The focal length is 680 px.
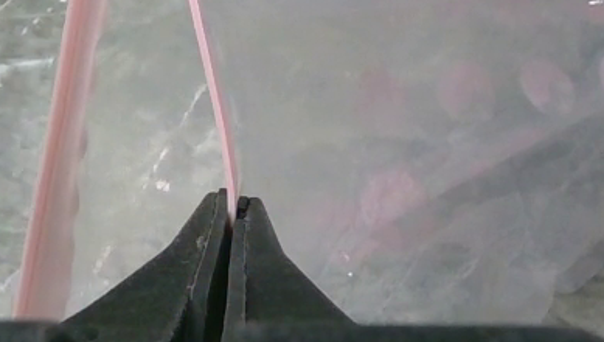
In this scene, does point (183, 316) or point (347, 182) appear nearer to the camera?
point (183, 316)

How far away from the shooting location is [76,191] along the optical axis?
37.1 cm

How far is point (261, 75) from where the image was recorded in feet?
1.245

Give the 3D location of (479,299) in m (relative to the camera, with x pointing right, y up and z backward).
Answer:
(0.094, -0.068, -0.371)

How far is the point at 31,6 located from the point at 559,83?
310 mm

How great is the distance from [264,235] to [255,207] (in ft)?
0.058

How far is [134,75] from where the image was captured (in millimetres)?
381

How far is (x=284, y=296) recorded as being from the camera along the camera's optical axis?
0.091 meters

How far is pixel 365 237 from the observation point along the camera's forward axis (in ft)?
1.204

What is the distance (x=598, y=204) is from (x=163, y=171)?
0.239 m

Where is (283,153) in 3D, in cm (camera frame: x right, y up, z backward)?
(-1.1, 1.0, -37.2)

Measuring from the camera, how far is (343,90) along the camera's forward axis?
380 mm

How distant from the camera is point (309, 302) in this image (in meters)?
0.089

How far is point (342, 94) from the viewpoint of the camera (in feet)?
1.246

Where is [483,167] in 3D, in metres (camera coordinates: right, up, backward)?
(0.099, 0.003, -0.377)

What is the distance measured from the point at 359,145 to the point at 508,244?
0.096 meters

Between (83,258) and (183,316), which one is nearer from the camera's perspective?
(183,316)

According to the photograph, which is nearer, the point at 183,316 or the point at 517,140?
the point at 183,316

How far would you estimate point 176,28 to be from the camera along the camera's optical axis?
386 millimetres

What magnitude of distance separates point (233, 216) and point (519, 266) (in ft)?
0.920

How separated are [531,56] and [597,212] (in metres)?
0.092
